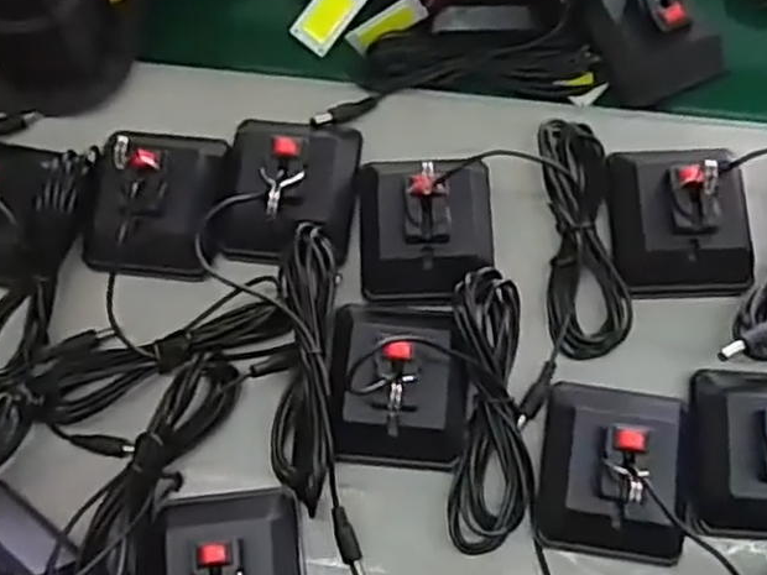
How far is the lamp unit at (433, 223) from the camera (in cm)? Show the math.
Edges: (424, 161), (424, 305)
Physical size ≈ 7.2 cm
Size in the image = 305 - 161 = 144 px
Focal length ≈ 860 px
Depth = focal length × physical size / size in the image = 860 × 7.2 / 144 = 43.0 cm
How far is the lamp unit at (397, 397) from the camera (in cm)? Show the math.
Edges: (397, 315), (397, 467)
Physical size ≈ 7.2 cm
Size in the image = 467 - 315 = 152 px
Depth = focal length × physical size / size in the image = 860 × 7.2 / 152 = 40.7 cm
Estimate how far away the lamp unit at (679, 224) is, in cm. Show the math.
Edges: (679, 150), (679, 297)
Physical size ≈ 7.2 cm
Size in the image = 297 - 150 = 147 px
Depth = focal length × physical size / size in the image = 860 × 7.2 / 147 = 42.1 cm
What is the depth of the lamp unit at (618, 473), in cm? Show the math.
Edges: (608, 388), (608, 556)
Physical size ≈ 7.6 cm
Size in the image = 556 - 388 = 168 px
Depth = focal length × physical size / size in the image = 860 × 7.6 / 168 = 38.9 cm
